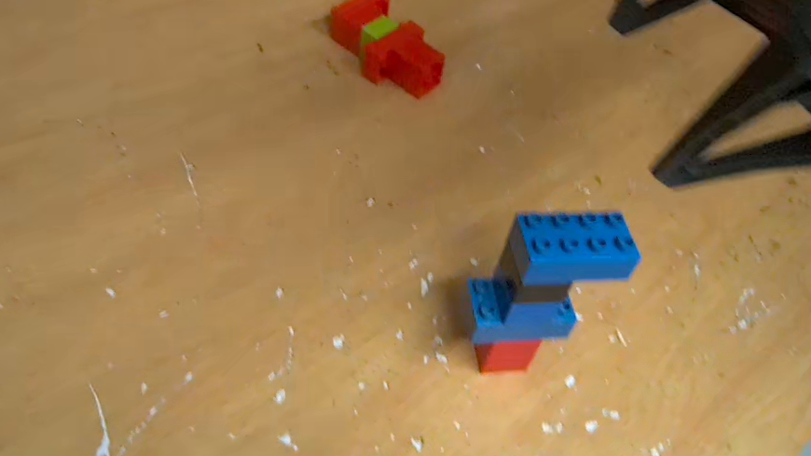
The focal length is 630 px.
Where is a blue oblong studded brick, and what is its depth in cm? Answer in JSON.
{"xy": [564, 246], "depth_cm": 33.3}
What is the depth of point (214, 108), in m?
0.52
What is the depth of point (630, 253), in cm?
33.8
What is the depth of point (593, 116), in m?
0.59
